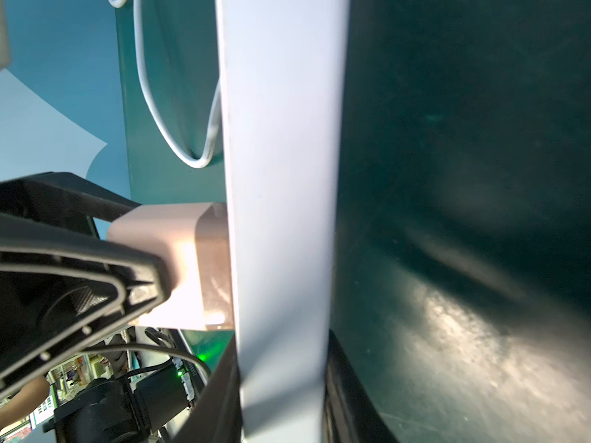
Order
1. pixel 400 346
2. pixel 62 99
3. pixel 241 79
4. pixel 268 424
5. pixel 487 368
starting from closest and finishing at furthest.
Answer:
pixel 241 79 < pixel 268 424 < pixel 487 368 < pixel 400 346 < pixel 62 99

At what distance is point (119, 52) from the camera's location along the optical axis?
30.0 cm

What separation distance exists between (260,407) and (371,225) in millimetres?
77

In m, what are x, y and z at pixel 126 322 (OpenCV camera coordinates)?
(-0.060, 0.033, 0.084)

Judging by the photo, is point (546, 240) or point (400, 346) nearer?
point (546, 240)

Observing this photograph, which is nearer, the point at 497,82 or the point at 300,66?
the point at 300,66

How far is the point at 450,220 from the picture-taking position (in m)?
0.093

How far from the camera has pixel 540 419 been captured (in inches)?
3.56

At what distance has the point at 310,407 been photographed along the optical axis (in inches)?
2.87

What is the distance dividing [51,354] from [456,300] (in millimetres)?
148

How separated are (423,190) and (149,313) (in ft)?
0.363

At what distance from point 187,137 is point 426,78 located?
0.191 metres

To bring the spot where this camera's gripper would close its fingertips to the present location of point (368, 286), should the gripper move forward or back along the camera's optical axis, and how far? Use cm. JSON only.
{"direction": "forward", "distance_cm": 2.5}

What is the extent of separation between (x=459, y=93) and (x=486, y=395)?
101mm

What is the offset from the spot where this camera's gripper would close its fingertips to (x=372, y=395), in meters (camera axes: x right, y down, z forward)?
(0.046, 0.038, 0.040)

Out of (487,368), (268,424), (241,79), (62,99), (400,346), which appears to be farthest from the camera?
(62,99)

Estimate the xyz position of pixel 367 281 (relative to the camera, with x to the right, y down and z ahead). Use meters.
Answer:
(0.034, 0.026, 0.122)

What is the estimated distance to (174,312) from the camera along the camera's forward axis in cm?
8.8

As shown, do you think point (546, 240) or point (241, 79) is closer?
point (241, 79)

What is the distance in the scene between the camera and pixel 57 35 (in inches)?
10.87

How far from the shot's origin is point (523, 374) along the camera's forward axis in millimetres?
90

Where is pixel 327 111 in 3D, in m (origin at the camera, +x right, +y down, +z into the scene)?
(0.007, -0.021, 0.051)

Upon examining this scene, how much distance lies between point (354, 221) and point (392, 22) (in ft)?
0.240

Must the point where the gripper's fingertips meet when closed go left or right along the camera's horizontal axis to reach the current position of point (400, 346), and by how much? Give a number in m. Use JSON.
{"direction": "right", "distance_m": 0.054}

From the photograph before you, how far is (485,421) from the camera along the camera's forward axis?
0.102 m

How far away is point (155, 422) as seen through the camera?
1.046 ft

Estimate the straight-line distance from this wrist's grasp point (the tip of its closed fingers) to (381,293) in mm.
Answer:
53
